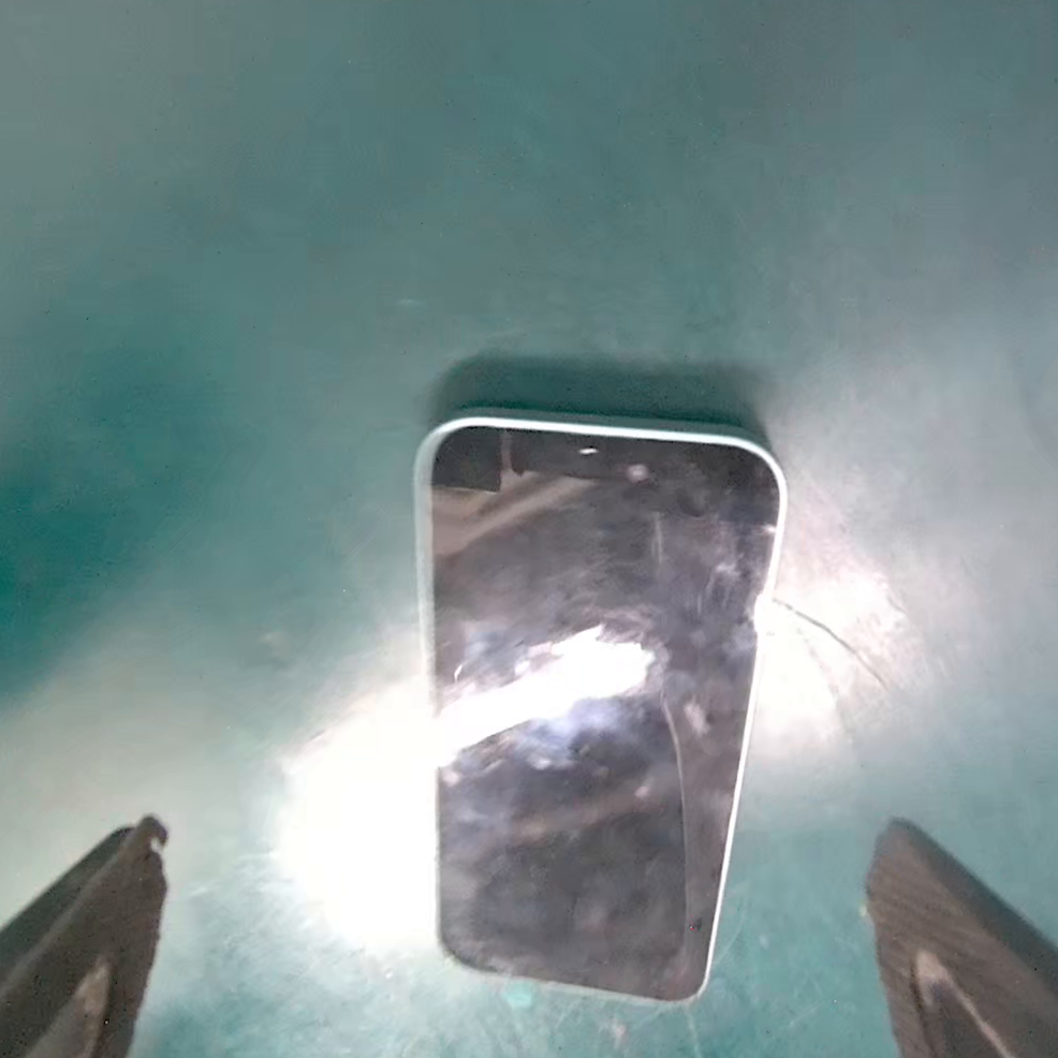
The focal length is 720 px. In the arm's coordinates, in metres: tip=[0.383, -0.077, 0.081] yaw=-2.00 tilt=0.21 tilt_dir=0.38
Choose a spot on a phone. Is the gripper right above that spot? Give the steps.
Phone: pixel (597, 533)
Going straight down, the gripper lands at: (555, 603)
Error right in the image ≈ 0.009 m
Error up in the image ≈ 0.016 m
Image right, in the arm's axes = (cos(yaw), sin(yaw)) = (cos(-2.00), sin(-2.00)) = (-0.416, -0.909)
Image up, in the arm's axes = (-sin(yaw), cos(yaw)) = (0.909, -0.416)
Move = error right * image right + error up * image up = 0.009 * (-0.416, -0.909) + 0.016 * (0.909, -0.416) = (0.011, -0.015) m
Target = tip + move = (0.383, -0.077) + (0.011, -0.015) = (0.394, -0.092) m
Distance to move = sqrt(0.011^2 + (-0.015)^2) = 0.019 m
Lined up (within 0.02 m)? 0.019 < 0.02, so yes
